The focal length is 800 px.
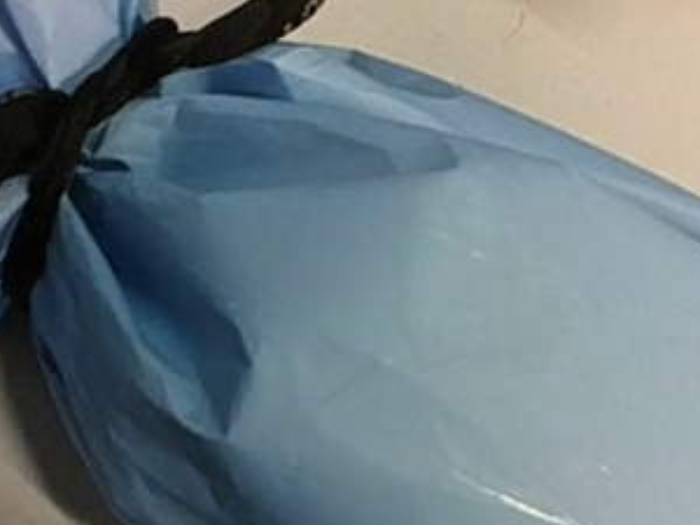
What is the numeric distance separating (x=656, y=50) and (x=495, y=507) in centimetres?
18.8

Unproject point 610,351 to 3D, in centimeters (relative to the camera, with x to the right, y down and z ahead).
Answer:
(3.1, 1.0, 9.0)

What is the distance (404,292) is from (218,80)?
0.132ft

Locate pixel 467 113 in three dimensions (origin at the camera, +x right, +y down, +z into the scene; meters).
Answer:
(0.015, -0.020, 0.103)

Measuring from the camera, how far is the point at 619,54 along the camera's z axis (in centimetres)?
21.7

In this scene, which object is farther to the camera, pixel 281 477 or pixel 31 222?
pixel 31 222

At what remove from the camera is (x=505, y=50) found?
20.3cm

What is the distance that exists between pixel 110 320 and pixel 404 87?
0.05 metres

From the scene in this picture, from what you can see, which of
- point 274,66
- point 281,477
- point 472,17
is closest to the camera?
point 281,477

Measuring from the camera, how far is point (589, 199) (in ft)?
0.32

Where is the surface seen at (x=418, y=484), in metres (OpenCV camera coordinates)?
(0.007, 0.023, 0.079)

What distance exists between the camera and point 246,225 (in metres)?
0.09

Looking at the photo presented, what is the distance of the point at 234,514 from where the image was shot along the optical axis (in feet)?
0.28

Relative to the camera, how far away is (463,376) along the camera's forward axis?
8.2 cm

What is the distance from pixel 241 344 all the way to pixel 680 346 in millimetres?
56

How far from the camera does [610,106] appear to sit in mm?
206

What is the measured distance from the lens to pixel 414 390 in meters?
0.08

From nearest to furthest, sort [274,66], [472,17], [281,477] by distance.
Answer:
[281,477]
[274,66]
[472,17]

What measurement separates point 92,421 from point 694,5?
236 millimetres

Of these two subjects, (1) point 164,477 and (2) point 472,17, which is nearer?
(1) point 164,477

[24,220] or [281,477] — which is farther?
[24,220]

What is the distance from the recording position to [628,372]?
0.09m
